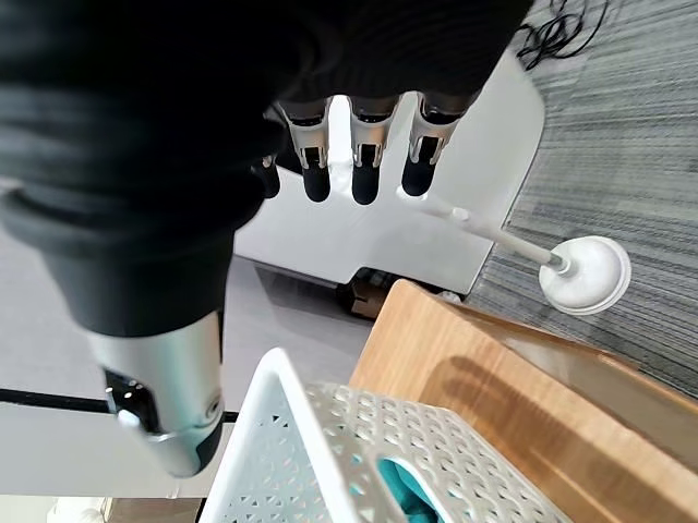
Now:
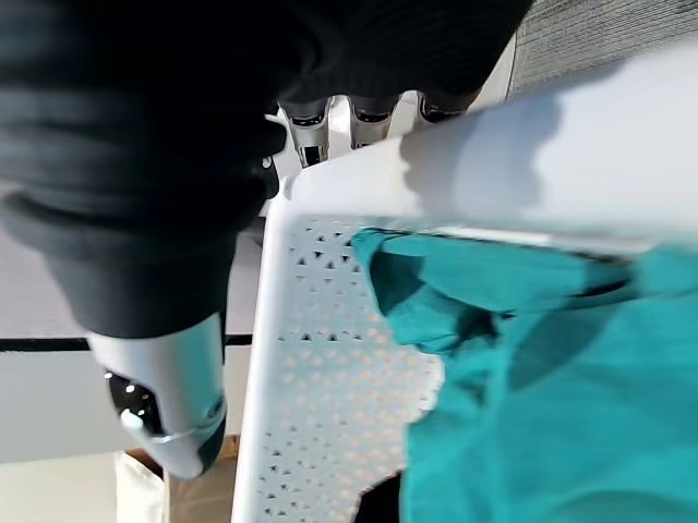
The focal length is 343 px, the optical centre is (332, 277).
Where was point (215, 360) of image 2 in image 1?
on the gripper
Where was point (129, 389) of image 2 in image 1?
on the gripper
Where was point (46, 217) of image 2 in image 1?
on the gripper
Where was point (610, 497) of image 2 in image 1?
out of view
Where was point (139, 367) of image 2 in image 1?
on the gripper
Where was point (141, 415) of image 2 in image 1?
on the gripper
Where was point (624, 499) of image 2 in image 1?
out of view
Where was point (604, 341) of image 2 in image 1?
out of view
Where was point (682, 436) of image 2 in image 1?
out of view
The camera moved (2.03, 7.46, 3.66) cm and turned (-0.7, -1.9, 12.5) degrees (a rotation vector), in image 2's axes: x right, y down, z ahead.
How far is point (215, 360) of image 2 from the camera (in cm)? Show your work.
Same point in image 1: it moves with the camera, so can't triangulate
Depth ~ 7.2 cm
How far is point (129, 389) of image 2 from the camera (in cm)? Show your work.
Same point in image 1: it moves with the camera, so can't triangulate
Depth ~ 6.4 cm
